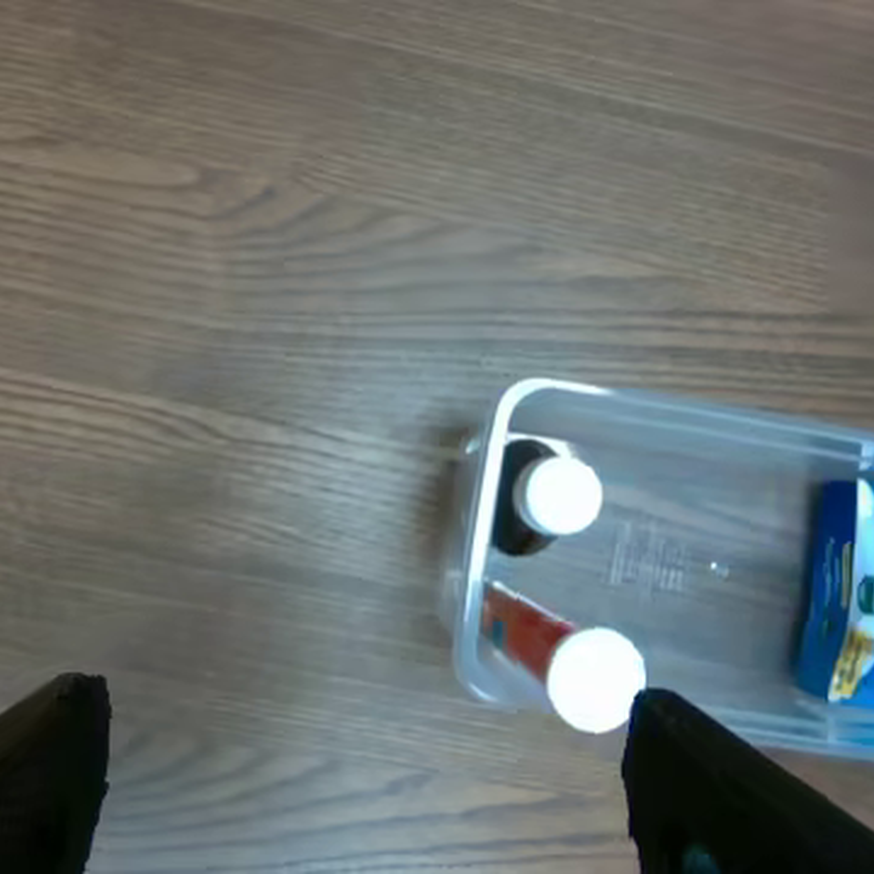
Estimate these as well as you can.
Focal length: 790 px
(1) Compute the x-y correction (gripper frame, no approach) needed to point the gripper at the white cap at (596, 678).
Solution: It's 7.8 cm to the right and 11.8 cm down.
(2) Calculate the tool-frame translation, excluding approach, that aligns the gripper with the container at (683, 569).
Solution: In the gripper's own frame, pointing the fingers straight at the container at (683, 569) calls for a shift of 16.9 cm to the right and 17.5 cm down.
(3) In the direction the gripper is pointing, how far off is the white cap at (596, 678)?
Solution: 13.3 cm in the pointing direction.
